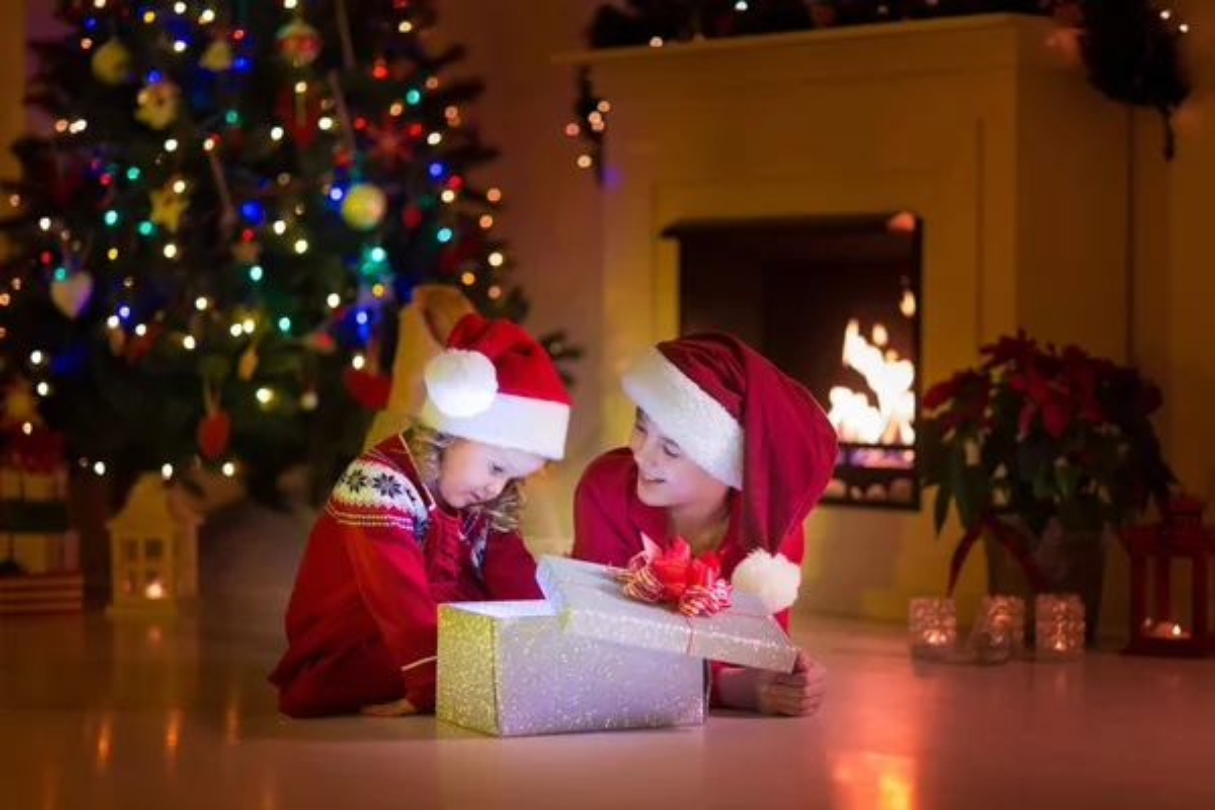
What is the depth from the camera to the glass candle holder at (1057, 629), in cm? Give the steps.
Opposite edges: (1059, 594), (1060, 658)
True span parallel to the image plane ≈ 14.9 cm
Span in the image = √((1060 − 1059)² + (658 − 594)²) = 64 px
Focal length ≈ 2060 px
Distance = focal length × true span ÷ span in the image = 2060 × 14.9 ÷ 64 = 479.6 cm
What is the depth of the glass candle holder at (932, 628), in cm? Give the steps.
Opposite edges: (933, 596), (933, 659)
True span parallel to the image plane ≈ 14.3 cm
Span in the image = 659 − 596 = 63 px
Distance = focal length × true span ÷ span in the image = 2060 × 14.3 ÷ 63 = 467.6 cm
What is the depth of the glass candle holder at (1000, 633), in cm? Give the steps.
Opposite edges: (997, 595), (997, 663)
True span parallel to the image plane ≈ 15.5 cm
Span in the image = 663 − 595 = 68 px
Distance = focal length × true span ÷ span in the image = 2060 × 15.5 ÷ 68 = 469.6 cm
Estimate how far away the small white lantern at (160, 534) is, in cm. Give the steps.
Opposite edges: (154, 472), (154, 609)
True span parallel to the image plane ≈ 37.1 cm
Span in the image = 609 − 472 = 137 px
Distance = focal length × true span ÷ span in the image = 2060 × 37.1 ÷ 137 = 557.9 cm
